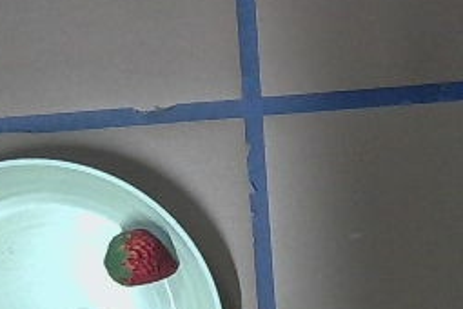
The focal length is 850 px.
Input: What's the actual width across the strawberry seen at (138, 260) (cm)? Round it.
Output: approx. 3 centimetres
